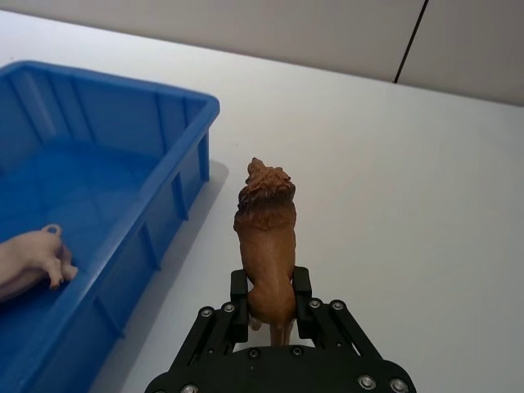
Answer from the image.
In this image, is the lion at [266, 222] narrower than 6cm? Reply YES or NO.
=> YES
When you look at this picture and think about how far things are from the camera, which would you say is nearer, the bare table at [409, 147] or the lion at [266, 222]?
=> the lion
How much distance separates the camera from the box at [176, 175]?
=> 21cm
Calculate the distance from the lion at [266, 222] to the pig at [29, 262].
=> 15cm
